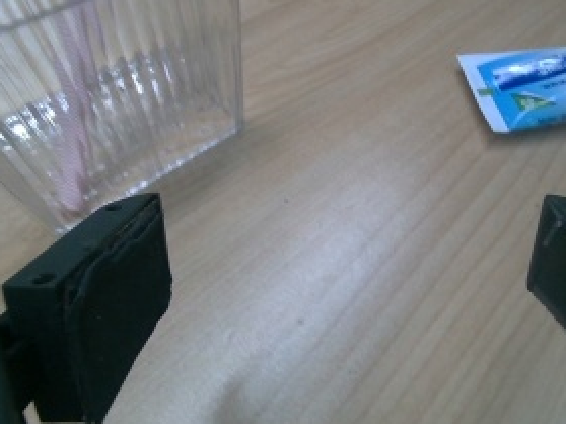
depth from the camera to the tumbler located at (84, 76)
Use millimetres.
It's about 144mm away.
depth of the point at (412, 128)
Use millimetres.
It's about 214mm away.
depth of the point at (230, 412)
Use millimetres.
It's about 145mm away.
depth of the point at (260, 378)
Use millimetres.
It's about 151mm away.
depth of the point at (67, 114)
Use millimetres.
It's about 149mm away.
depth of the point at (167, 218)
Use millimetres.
It's about 188mm away.
